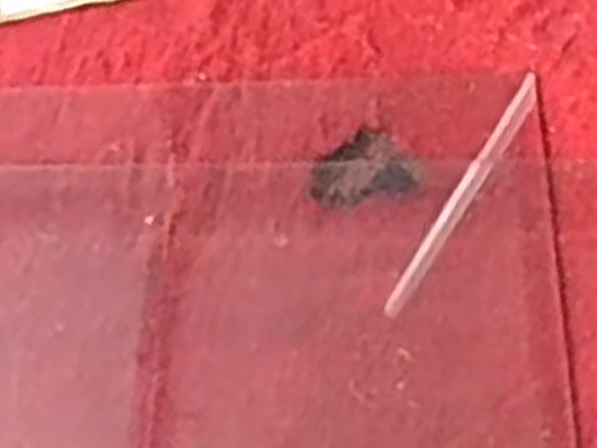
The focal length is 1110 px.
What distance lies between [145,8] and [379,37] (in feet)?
0.603

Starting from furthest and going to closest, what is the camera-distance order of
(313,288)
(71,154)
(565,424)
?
(71,154), (313,288), (565,424)

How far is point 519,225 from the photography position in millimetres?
699

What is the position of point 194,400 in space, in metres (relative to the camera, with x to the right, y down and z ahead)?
(-0.061, 0.103, 0.659)

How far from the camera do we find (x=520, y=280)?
67.7 centimetres

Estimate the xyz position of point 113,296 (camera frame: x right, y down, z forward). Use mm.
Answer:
(-116, 45, 701)

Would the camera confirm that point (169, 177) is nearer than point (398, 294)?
No

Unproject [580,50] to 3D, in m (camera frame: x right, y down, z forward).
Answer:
(0.200, -0.123, 0.774)

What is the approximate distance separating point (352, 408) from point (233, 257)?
0.127m

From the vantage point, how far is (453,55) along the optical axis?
786 mm

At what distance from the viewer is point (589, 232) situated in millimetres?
691

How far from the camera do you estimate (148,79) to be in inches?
31.45

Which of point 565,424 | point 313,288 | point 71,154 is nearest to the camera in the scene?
point 565,424

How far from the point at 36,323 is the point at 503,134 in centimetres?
32.7

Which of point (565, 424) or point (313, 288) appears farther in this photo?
point (313, 288)

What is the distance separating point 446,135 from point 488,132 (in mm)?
28

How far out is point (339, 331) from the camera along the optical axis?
671 millimetres

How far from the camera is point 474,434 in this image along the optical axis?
62.9cm

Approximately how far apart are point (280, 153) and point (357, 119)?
59 mm

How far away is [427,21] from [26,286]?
34.0cm

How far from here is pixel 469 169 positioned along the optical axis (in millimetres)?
725

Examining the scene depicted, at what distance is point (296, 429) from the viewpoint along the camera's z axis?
0.642 m

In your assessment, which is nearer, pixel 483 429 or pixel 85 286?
pixel 483 429
